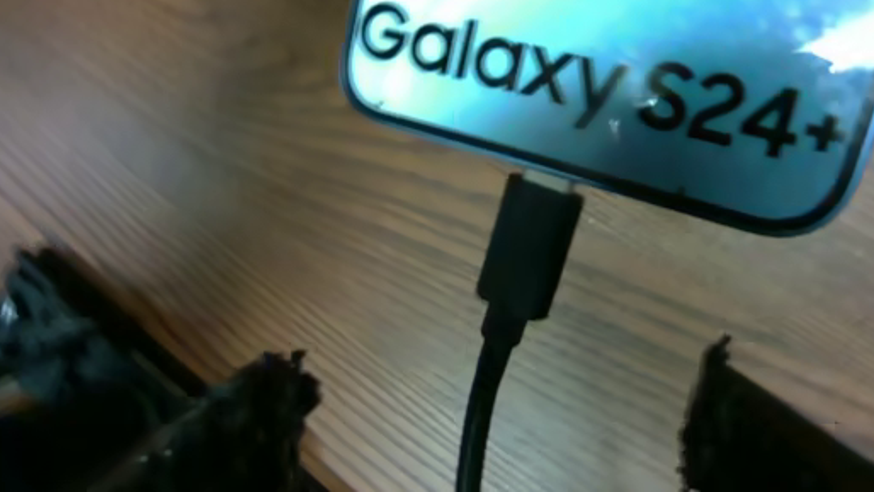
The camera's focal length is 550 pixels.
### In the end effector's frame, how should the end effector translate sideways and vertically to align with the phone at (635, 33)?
Move the gripper 2 centimeters right and 6 centimeters up.

